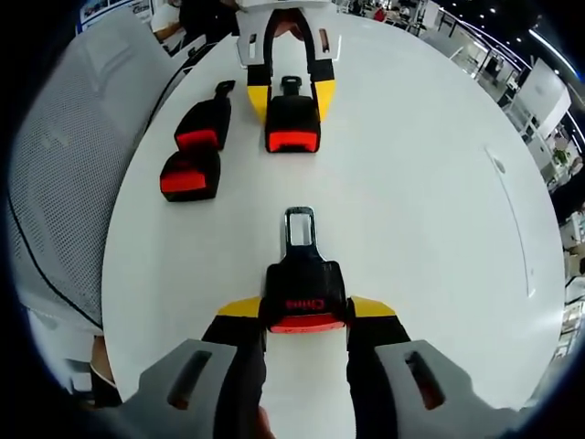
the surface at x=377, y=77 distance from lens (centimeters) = 26.3
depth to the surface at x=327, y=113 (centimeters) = 20.5
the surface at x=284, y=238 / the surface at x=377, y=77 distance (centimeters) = 33.5
